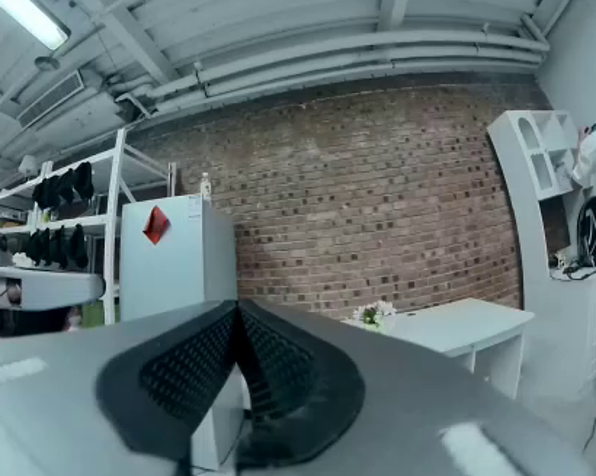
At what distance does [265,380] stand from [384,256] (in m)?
1.491

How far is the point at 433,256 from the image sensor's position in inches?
57.05

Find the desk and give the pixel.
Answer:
(461, 325)

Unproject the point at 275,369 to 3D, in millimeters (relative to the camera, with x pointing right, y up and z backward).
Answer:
(-7, -54, -86)

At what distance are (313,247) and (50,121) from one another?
2871 millimetres

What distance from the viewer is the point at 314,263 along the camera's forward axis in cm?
148.8

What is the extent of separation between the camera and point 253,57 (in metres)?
1.143

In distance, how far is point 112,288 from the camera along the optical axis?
2.892ft

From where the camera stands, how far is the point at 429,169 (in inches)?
58.30

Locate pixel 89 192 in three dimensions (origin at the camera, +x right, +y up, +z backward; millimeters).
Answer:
(-1239, 224, -919)

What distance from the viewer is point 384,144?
59.42 inches

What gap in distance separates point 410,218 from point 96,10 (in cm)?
245.6

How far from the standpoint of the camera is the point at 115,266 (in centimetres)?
139.4

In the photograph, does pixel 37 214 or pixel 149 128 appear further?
pixel 149 128

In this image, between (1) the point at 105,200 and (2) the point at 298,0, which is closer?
(2) the point at 298,0

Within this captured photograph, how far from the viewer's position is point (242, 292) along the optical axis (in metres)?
1.497

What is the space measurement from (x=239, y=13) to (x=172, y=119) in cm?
114.0

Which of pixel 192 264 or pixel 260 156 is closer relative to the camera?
pixel 192 264
